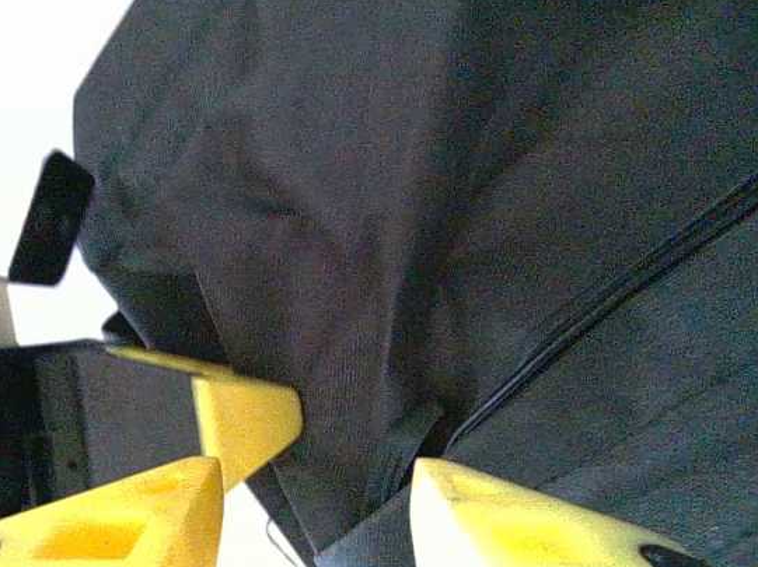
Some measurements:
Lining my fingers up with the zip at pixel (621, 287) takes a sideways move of 6.9 cm to the right.
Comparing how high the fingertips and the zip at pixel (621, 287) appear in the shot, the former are lower.
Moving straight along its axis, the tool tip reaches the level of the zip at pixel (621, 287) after 4.3 cm.
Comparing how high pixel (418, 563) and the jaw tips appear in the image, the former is lower.
